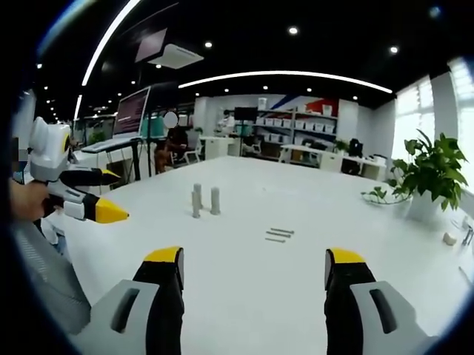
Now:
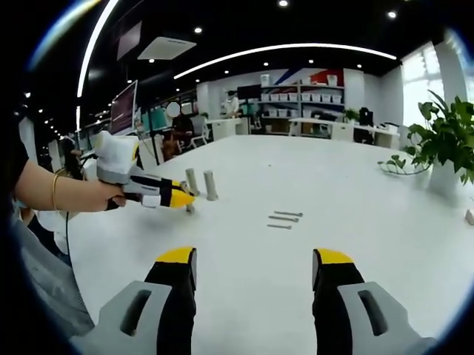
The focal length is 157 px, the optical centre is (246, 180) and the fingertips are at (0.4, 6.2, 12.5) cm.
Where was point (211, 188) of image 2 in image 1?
[215, 204]
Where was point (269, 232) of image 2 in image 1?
[266, 245]
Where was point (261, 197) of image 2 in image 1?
[258, 215]
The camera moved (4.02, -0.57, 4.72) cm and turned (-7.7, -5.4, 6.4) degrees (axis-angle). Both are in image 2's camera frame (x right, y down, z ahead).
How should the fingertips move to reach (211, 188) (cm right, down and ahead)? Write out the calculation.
Match in image 1: (215, 204)
Lens distortion: small
Without the rotation = (215, 204) rotated by (7.7, 5.4, -6.4) degrees = (232, 185)
Disparity in x = 232 - 211 = 21 px
Pixels from centre = 232 - 246 = -14 px
Depth = (focal length * move right - pixels from centre * move ahead) / disparity = (157 * 4.02 - (-14) * 4.72) / 21 = (631.14 - (-66.08)) / 21 = 697.22 / 21 = 33.2 cm
Right of the camera ≈ -7.7 cm
Down from the camera ≈ 1.8 cm
Offset = (right, down, depth) - fingertips = (-7.7, 1.8, 33.2) - (0.4, 6.2, 12.5) = (-8.1, -4.4, 20.7) cm
Would the fingertips close on that exact spot? no
